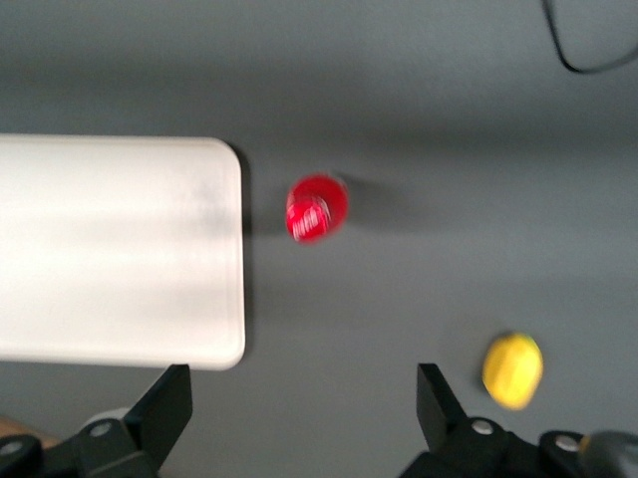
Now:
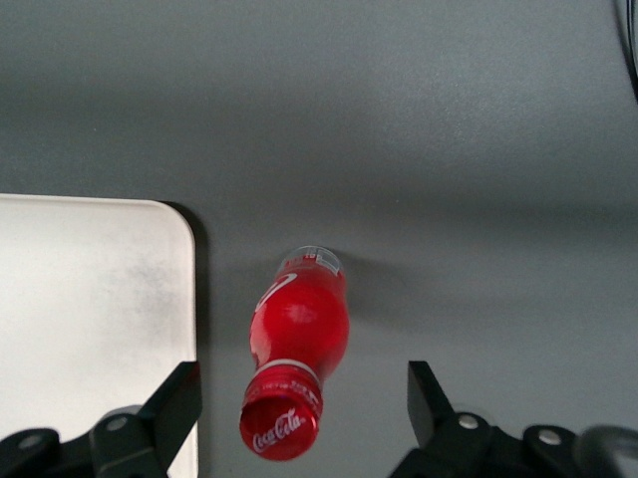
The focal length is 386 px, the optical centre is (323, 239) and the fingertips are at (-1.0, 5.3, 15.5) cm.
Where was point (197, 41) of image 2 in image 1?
[240, 24]
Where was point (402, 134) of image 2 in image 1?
[387, 88]
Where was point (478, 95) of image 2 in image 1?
[442, 57]
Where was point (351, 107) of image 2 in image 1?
[350, 68]
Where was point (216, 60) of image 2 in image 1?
[253, 38]
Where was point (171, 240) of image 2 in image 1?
[225, 169]
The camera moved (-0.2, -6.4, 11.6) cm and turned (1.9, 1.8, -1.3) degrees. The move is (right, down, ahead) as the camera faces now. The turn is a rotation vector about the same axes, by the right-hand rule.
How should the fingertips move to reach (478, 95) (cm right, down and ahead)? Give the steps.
Match in image 1: (442, 57)
Lens distortion: small
With the camera's turn undone = (442, 57) rotated by (-1.9, -1.8, 1.3) degrees = (431, 77)
Parallax in x = 431 - 478 = -47 px
Pixels from centre = 431 - 323 = 108 px
Depth = (focal length * move right - pixels from centre * move ahead) / parallax = (386 * (-0.2) - 108 * 11.6) / (-47) = (-77.2 - 1252.8) / (-47) = -1330 / (-47) = 28.3 cm
Right of the camera = (x - centre x) * depth / focal length = (478 - 323) * 28.3 / 386 = 11.4 cm
Down from the camera = (y - centre y) * depth / focal length = (95 - 239) * 28.3 / 386 = -10.6 cm
From the fingertips = (right, down, depth) - fingertips = (11.4, -10.6, 28.3) - (-1.0, 5.3, 15.5) = (12.4, -15.9, 12.8) cm
If I closed now, would that point be between the fingertips? no
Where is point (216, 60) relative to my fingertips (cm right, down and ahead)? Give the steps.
Match in image 1: (253, 38)
Lens distortion: small
With the camera's turn undone = (253, 38) rotated by (-1.9, -1.8, 1.3) degrees = (246, 51)
Parallax in x = 246 - 216 = 30 px
Pixels from centre = 246 - 323 = -77 px
Depth = (focal length * move right - pixels from centre * move ahead) / parallax = (386 * (-0.2) - (-77) * 11.6) / 30 = (-77.2 - (-893.2)) / 30 = 816 / 30 = 27.2 cm
Right of the camera: about -7.6 cm
Down from the camera: about -12.8 cm
From the fingertips = (right, down, depth) - fingertips = (-7.6, -12.8, 27.2) - (-1.0, 5.3, 15.5) = (-6.6, -18.1, 11.7) cm
If I closed now, would that point be between the fingertips? no
